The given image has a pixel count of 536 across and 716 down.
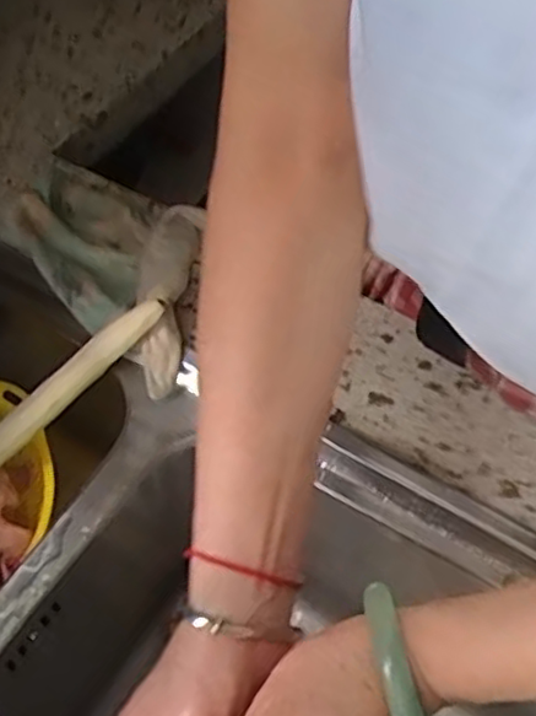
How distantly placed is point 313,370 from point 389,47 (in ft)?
0.511

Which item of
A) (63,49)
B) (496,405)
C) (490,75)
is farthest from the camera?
(63,49)

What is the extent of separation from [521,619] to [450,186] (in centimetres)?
17.2

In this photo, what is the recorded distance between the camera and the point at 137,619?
0.591 meters

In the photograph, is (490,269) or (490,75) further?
(490,269)

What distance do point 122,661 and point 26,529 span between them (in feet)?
0.422

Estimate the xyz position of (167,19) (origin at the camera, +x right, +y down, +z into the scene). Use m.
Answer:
(-0.106, -0.358, 0.786)

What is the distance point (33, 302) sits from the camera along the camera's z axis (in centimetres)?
75.8

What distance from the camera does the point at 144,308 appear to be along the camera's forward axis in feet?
1.698

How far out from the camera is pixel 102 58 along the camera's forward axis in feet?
2.473

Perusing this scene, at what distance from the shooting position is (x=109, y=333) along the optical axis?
20.65 inches

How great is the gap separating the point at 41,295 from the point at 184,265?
267 millimetres

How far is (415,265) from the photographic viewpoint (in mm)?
359

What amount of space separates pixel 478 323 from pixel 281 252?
93 millimetres

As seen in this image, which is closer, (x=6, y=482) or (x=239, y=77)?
(x=239, y=77)

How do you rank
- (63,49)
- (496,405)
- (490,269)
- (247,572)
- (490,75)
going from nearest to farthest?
(490,75) → (490,269) → (247,572) → (496,405) → (63,49)

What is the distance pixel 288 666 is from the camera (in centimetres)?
33.6

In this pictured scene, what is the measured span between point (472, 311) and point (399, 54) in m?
0.127

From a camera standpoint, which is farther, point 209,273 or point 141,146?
point 141,146

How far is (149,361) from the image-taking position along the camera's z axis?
0.526 metres

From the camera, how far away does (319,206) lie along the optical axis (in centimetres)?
34.8

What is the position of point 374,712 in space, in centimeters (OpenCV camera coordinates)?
(4.2, 13.9, 32.1)

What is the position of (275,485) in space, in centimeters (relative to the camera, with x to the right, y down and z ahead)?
(0.3, 5.8, 35.9)
